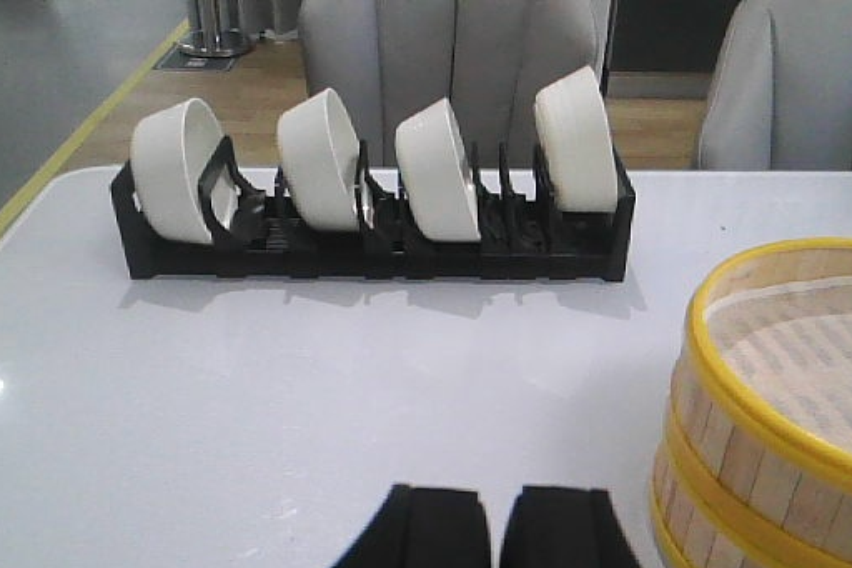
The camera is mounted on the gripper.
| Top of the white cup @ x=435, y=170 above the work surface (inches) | 4.8 |
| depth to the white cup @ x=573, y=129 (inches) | 25.1 |
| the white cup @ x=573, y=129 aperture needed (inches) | 2.1 |
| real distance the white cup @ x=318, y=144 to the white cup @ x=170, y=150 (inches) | 4.3 |
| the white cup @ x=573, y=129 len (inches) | 4.2 |
